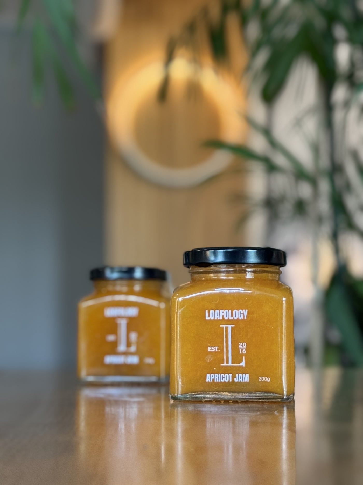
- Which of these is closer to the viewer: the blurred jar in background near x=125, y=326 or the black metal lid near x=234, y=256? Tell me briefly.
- The black metal lid is in front.
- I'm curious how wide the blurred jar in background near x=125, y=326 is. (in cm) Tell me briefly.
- My estimate is 6.3 centimetres.
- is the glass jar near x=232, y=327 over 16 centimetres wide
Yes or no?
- no
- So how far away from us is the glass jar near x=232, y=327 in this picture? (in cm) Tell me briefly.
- Around 54.3 centimetres.
